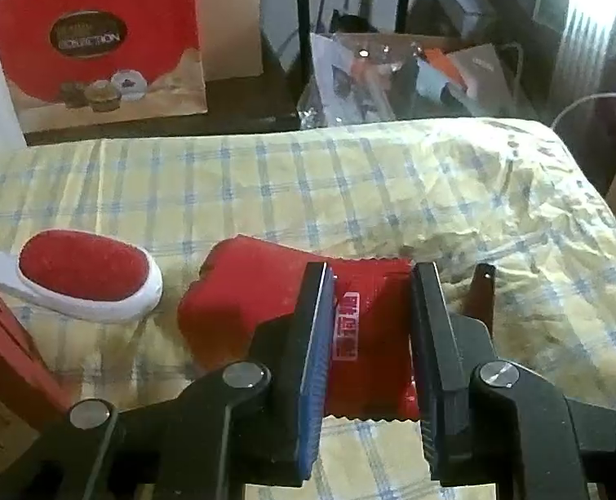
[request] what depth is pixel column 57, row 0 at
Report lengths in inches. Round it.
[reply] 22 inches
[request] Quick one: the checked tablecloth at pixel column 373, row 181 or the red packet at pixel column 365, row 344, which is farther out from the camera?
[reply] The checked tablecloth
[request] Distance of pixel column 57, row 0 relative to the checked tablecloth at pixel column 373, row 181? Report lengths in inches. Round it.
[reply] 20 inches
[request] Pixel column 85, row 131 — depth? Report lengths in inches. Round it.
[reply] 28 inches
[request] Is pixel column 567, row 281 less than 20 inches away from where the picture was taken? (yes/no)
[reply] Yes
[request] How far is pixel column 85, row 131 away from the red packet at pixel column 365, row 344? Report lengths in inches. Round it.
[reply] 29 inches
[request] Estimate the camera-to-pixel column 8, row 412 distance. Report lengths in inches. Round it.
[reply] 7 inches
